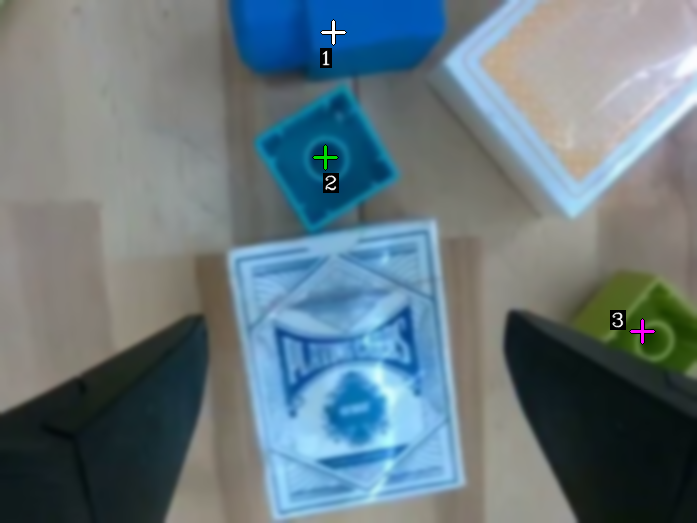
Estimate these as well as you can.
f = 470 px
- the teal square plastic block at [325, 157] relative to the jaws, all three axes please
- Left by 0.01 m, up by 0.03 m, forward by 0.05 m.
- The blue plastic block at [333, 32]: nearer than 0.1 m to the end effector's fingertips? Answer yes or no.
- Yes.
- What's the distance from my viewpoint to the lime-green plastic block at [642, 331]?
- 0.15 m.
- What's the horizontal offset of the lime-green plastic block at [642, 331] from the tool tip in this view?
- Right by 0.10 m.
